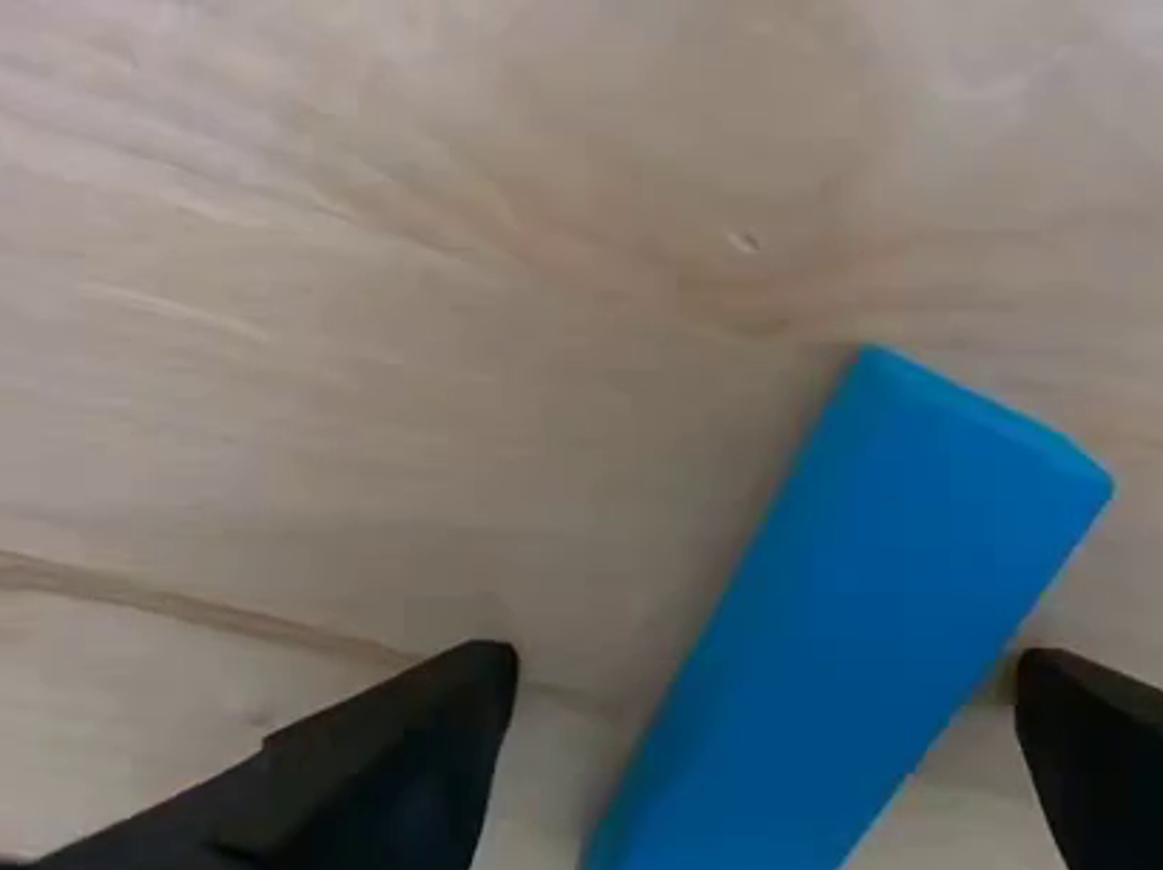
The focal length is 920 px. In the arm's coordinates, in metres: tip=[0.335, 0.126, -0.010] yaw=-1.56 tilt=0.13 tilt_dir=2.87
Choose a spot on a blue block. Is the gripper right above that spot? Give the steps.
Blue block: pixel (848, 655)
Going straight down, the gripper lands at: (771, 675)
Offset right in the image ≈ 0.006 m
Offset up in the image ≈ 0.014 m
Image right, in the arm's axes = (cos(yaw), sin(yaw)) = (cos(-1.56), sin(-1.56)) = (0.011, -1.000)
Image up, in the arm's axes = (-sin(yaw), cos(yaw)) = (1.000, 0.011)
Move = offset right · image right + offset up · image up = 0.006 · (0.011, -1.000) + 0.014 · (1.000, 0.011) = (0.014, -0.006) m
Goal = tip + move = (0.335, 0.126) + (0.014, -0.006) = (0.349, 0.120) m
Length of the move = √(0.014² + (-0.006)²) = 0.015 m
Lined up (within 0.02 m)? 0.015 < 0.02, so yes
